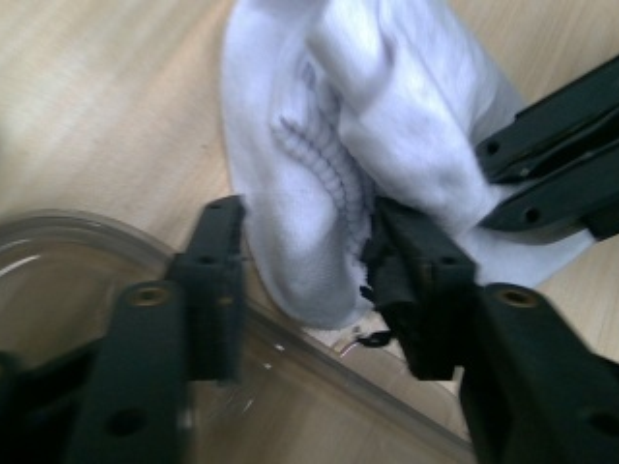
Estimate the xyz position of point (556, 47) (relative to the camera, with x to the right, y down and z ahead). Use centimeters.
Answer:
(9.8, -7.4, 17.4)

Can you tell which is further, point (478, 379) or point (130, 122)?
point (130, 122)

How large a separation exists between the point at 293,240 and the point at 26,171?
0.244 ft

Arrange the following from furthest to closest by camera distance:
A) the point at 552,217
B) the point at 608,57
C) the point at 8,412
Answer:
the point at 608,57, the point at 552,217, the point at 8,412

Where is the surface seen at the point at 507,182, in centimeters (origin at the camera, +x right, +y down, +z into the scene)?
(4.3, -1.1, 9.6)

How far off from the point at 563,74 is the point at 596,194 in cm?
11.2

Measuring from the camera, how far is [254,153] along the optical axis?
0.096 meters

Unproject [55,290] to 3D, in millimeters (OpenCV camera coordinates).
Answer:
(-64, 15, 101)

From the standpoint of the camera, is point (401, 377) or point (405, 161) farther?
point (401, 377)

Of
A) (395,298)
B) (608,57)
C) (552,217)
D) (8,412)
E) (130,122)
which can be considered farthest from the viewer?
(608,57)

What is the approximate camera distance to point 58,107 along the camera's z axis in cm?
11.0

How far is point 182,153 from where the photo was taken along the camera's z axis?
0.389 ft

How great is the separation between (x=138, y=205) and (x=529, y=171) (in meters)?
0.096

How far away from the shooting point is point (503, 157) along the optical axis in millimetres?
92

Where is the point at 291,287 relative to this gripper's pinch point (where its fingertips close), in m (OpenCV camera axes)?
(-0.006, 0.005, -0.016)

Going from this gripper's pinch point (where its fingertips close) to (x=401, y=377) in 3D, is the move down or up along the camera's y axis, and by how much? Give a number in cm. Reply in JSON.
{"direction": "down", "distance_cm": 3.6}

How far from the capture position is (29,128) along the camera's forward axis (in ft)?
0.350

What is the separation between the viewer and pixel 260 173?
9.4cm

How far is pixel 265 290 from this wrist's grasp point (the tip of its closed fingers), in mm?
17

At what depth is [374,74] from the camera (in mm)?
70

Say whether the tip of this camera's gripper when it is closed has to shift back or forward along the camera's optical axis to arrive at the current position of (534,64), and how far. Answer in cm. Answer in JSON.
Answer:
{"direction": "forward", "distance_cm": 5.5}

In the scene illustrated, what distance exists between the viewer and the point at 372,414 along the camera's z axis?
12.2cm

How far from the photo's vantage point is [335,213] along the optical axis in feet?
0.292

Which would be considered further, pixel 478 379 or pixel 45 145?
pixel 45 145

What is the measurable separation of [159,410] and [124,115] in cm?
9.8

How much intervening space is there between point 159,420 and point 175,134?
95mm

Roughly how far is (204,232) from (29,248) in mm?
59
